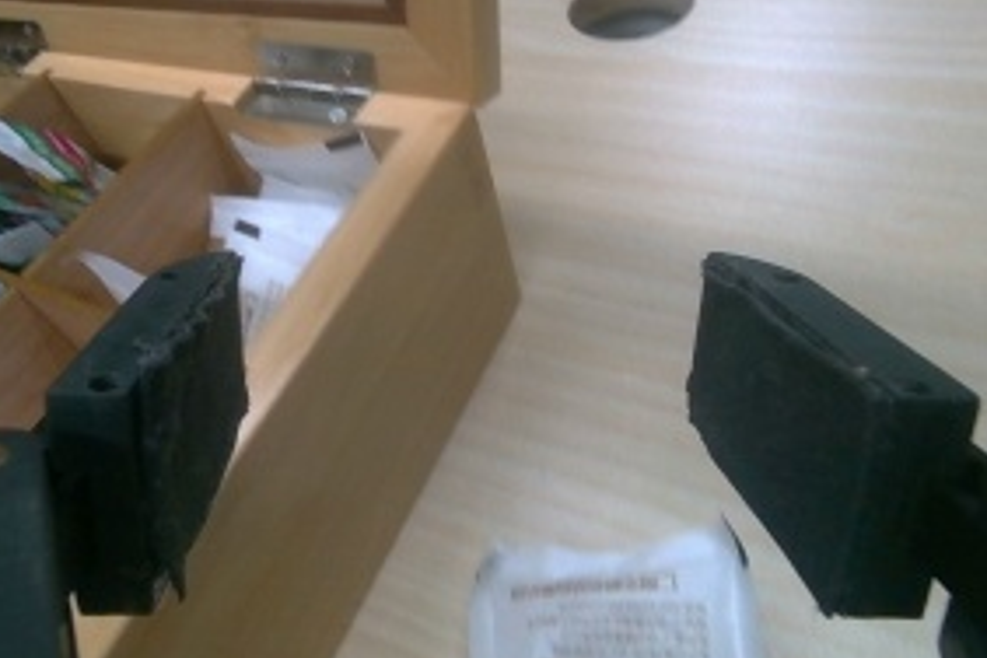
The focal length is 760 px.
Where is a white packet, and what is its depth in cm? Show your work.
Location: (649, 607)
Endpoints: (474, 596), (750, 596)
Size in the image = 750 − 474 = 276 px
Physical size ≈ 5.8 cm
Depth = focal length × physical size / size in the image = 760 × 5.8 / 276 = 16.0 cm
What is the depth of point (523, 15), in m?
0.328
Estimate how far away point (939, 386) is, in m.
0.066
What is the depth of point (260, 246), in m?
0.199
